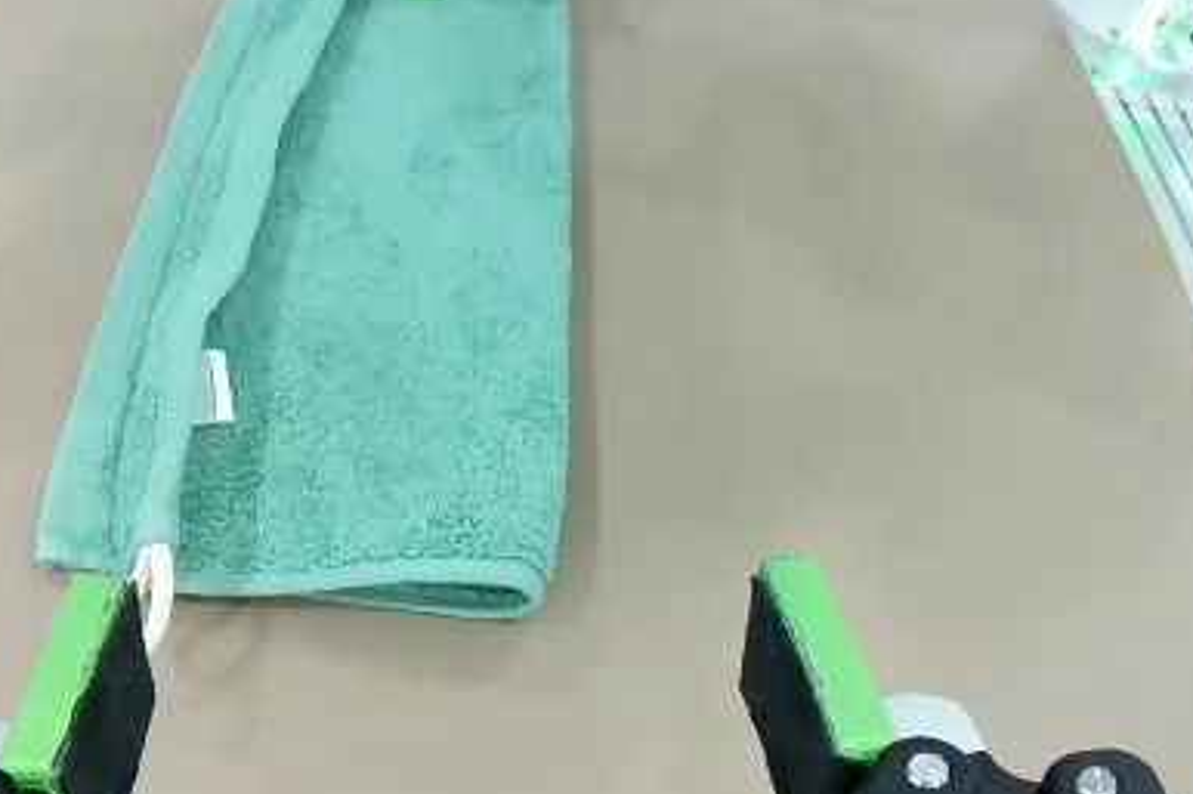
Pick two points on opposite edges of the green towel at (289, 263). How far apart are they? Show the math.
Physical size ≈ 16.9 cm
Opposite edges: (128, 246), (567, 293)
Size in pixels = √((567 − 128)² + (293 − 246)²) = 442 px
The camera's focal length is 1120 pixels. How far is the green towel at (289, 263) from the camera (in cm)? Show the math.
Distance from the camera = focal length × physical size / size in pixels = 1120 × 16.9 / 442 = 42.8 cm
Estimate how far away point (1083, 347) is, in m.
0.407
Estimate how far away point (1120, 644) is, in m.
0.322
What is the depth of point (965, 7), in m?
0.561
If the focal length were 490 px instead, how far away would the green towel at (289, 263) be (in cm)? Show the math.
Distance from the camera = focal length × physical size / size in pixels = 490 × 16.9 / 442 = 18.7 cm
